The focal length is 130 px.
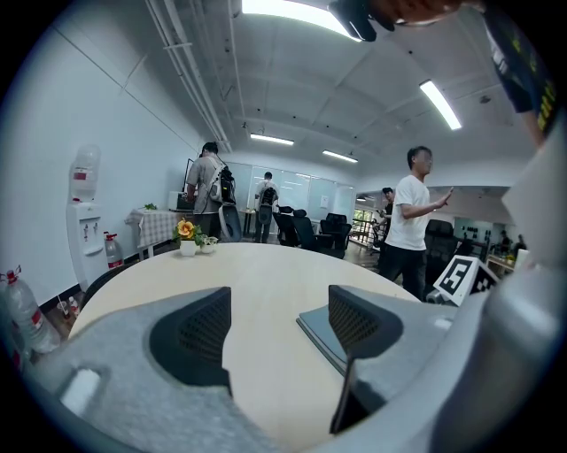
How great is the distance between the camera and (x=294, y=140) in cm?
435.8

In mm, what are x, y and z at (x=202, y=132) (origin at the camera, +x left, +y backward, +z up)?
(2061, -2763, 2377)

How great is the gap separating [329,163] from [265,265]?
5330 mm

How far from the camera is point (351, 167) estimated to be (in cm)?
499.5

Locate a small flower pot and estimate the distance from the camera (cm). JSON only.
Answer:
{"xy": [186, 238], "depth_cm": 44.7}

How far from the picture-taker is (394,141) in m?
3.103

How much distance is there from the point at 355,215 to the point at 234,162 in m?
5.229

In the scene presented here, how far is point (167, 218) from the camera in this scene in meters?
1.276

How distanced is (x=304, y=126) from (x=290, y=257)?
13.487 ft

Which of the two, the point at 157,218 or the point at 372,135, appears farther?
the point at 372,135

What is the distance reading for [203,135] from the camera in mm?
2871

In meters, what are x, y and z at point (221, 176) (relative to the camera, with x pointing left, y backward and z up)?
(0.643, -1.297, 0.500)

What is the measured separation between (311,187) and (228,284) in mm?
4893

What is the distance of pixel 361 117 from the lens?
8.796 ft

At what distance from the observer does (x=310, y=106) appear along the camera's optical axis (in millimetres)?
2737

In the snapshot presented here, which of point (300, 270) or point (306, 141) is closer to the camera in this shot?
point (300, 270)

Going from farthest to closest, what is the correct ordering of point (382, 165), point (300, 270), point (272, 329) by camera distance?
point (382, 165)
point (300, 270)
point (272, 329)

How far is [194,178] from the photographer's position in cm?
121.2
